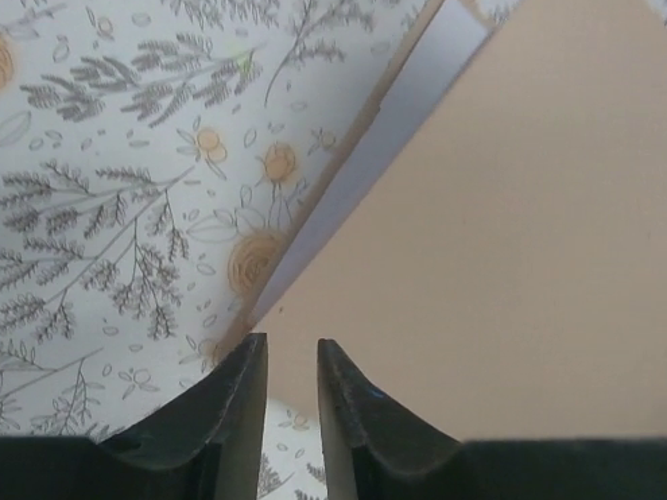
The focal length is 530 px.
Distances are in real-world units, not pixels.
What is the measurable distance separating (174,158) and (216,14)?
72 millimetres

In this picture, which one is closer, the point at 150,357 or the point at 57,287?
the point at 57,287

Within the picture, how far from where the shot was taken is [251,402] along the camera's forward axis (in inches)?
3.85

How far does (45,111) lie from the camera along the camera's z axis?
0.768ft

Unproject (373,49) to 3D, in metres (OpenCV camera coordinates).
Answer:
(0.021, -0.107, 0.291)

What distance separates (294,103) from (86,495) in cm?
26.4

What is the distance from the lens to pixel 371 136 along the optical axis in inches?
11.67

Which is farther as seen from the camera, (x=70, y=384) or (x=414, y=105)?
(x=414, y=105)

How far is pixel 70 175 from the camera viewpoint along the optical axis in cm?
24.1

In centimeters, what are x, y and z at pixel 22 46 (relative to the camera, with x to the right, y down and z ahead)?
(-13.7, -9.0, 22.8)

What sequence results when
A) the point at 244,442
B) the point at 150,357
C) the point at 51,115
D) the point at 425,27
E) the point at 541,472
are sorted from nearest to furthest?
the point at 541,472 → the point at 244,442 → the point at 51,115 → the point at 150,357 → the point at 425,27

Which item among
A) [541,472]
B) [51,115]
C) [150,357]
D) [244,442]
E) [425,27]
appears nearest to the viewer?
[541,472]

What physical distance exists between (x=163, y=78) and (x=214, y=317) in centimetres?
12.1

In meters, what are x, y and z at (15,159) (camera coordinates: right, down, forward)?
(-0.144, -0.041, 0.231)

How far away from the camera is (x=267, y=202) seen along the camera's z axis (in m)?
0.28

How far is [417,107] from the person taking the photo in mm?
305

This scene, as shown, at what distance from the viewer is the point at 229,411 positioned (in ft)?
0.29

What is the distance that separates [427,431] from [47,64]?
0.24 m

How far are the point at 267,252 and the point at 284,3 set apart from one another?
0.13 m

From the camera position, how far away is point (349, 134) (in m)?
0.29

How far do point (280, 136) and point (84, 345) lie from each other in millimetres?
146

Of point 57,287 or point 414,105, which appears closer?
point 57,287

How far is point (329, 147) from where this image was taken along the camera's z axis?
0.29 meters
